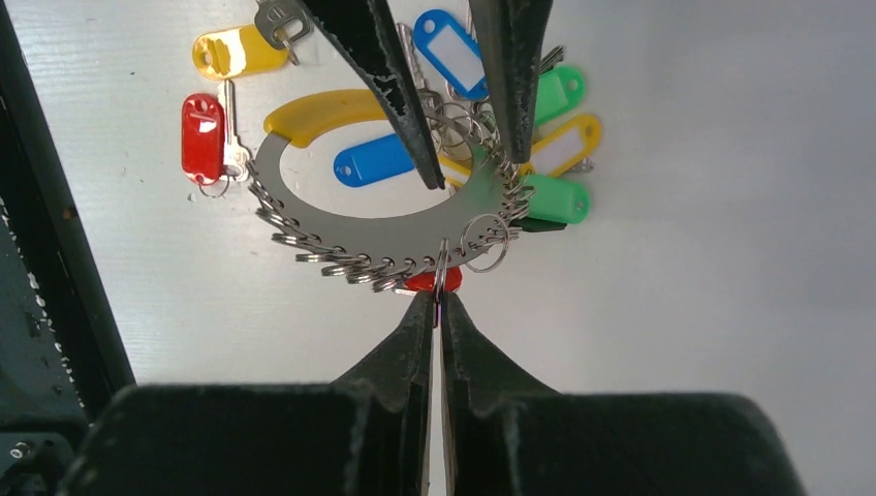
Estimate the position of the blue tag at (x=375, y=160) with respect to the gripper's fingertips: three numbers x, y, z in cm, camera axes x forward, y left, z up.
Answer:
(8.9, 3.4, 6.4)
